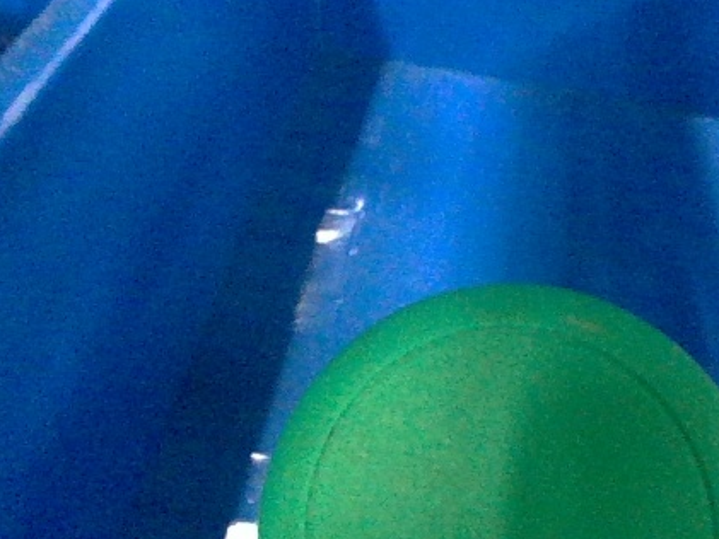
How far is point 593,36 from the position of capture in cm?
46.0

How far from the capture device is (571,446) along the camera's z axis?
6.1 cm

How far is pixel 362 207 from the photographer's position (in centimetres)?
41.5

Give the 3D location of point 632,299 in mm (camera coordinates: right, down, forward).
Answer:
(157, 17, 375)

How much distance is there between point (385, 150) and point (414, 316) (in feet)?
1.275

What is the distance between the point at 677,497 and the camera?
0.059 meters

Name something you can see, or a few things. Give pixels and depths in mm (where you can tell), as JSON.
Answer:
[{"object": "blue container", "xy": [89, 190]}, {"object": "green button", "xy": [521, 502], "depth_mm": 60}]

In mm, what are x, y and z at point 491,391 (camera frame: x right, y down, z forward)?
(13, 12, 64)

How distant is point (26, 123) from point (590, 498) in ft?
0.609

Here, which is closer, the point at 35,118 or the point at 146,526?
the point at 35,118

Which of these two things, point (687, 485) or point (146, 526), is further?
point (146, 526)

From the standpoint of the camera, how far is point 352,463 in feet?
0.213

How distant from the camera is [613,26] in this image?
45.2 cm

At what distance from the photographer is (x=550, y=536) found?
0.059 meters

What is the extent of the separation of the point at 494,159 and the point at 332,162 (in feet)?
0.348

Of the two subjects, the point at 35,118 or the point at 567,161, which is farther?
the point at 567,161

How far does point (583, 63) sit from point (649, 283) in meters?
0.181

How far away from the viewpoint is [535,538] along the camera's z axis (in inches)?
2.32
